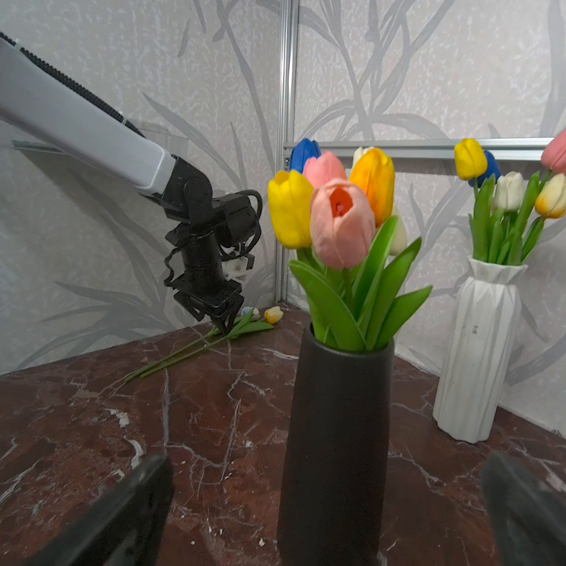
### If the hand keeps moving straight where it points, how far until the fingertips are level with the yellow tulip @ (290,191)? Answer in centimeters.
about 12.5 centimeters

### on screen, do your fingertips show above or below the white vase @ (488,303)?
below

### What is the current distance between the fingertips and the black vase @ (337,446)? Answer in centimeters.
about 15.3 centimeters

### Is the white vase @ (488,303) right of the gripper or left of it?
right

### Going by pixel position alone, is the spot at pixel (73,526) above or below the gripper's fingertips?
below

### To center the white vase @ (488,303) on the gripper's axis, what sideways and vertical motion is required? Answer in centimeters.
21.2 centimeters right and 11.3 centimeters down

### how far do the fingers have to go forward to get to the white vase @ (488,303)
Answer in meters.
about 0.287 meters

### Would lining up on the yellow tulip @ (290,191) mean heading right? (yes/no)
no

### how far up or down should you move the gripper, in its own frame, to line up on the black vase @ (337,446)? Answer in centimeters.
11.7 centimeters down

